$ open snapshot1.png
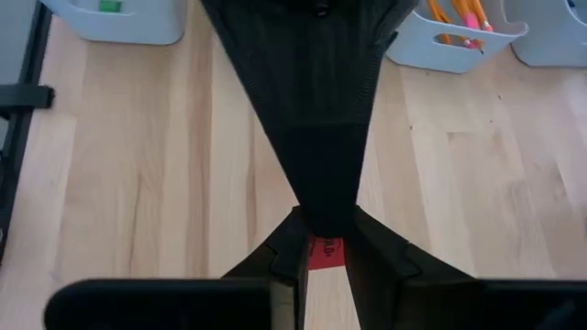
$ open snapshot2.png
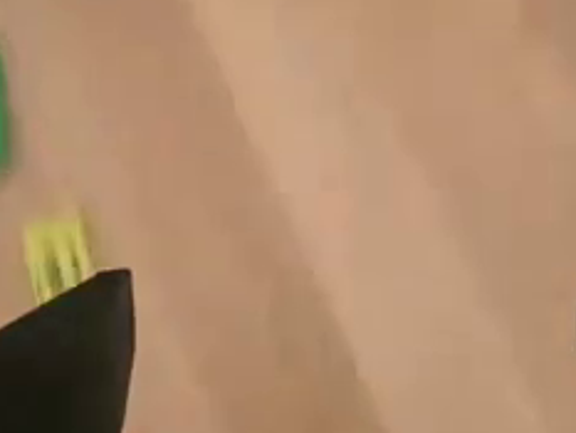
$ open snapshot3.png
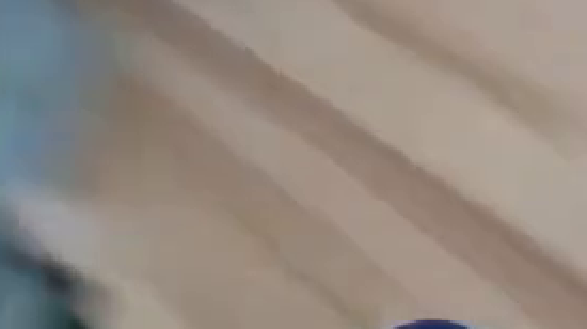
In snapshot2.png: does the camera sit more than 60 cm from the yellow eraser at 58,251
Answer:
No
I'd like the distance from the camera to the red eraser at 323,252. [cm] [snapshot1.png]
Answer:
The depth of the red eraser at 323,252 is 10.4 cm.
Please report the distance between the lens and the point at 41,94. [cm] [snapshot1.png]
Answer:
Looking through the camera, the point at 41,94 is about 31.2 cm away.
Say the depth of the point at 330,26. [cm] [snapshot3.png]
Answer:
The point at 330,26 lies at roughly 32.4 cm from the camera.
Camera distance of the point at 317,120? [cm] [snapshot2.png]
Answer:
The z-distance from the camera to the point at 317,120 is 27.9 cm.
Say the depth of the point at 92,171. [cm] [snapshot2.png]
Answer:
From the lens, the point at 92,171 is about 27.8 cm away.
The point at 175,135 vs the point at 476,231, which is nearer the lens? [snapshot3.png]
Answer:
Looking at the point at 175,135 and the point at 476,231, what sits nearer the lens is the point at 476,231.
